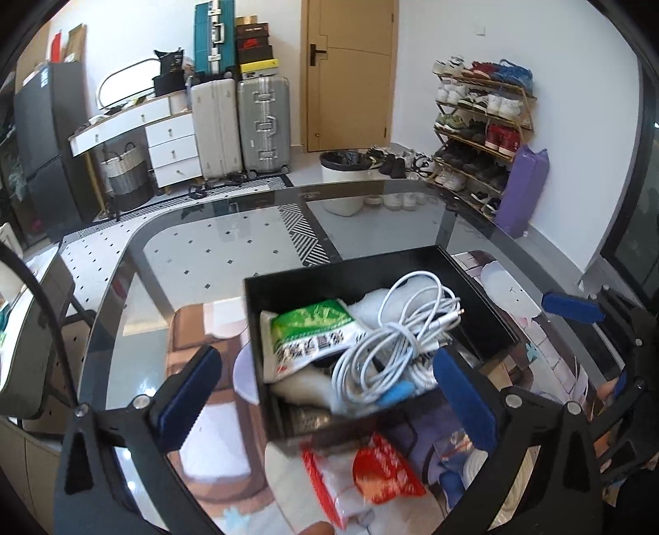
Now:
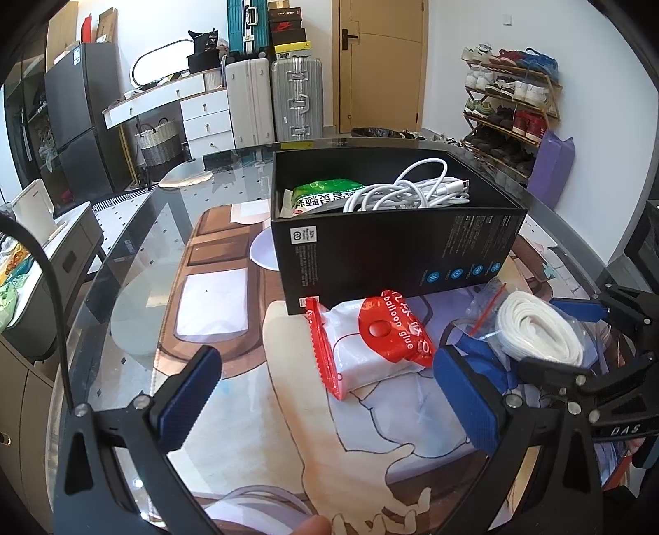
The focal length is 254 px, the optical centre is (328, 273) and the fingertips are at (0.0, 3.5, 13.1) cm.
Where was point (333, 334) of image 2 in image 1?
[332, 487]
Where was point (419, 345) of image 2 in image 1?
[405, 489]
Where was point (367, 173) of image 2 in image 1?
[351, 278]
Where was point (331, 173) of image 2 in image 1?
[311, 286]
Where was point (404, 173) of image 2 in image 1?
[391, 290]
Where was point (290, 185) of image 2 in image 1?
[266, 304]
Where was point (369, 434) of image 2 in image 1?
out of view
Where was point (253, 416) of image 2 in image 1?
out of view
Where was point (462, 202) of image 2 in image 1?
[454, 326]
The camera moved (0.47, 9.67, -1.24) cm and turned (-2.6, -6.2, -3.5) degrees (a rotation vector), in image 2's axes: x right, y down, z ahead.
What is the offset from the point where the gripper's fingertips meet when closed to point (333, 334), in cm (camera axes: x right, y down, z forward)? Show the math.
Match in image 1: (332, 487)
Lens distortion: too large to triangulate
Depth by eye: about 13.1 cm
Right of the camera = (x - centre x) * depth / focal length = (333 - 328) * 13.1 / 254 = 0.3 cm
Down from the camera = (y - centre y) * depth / focal length = (334 - 273) * 13.1 / 254 = 3.1 cm
Offset = (right, down, depth) - fingertips = (0.3, 3.1, 13.1) - (0.0, 3.5, 13.1) = (0.3, -0.4, 0.0) cm
Between the fingers? yes
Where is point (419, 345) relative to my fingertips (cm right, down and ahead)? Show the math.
Match in image 1: (405, 489)
Lens distortion: too large to triangulate
Depth by eye: about 12.5 cm
Right of the camera: about 4.9 cm
Down from the camera: about 3.9 cm
Offset = (right, down, depth) - fingertips = (4.9, 3.9, 12.5) - (0.0, 3.5, 13.1) = (4.9, 0.4, -0.6) cm
Between the fingers? maybe
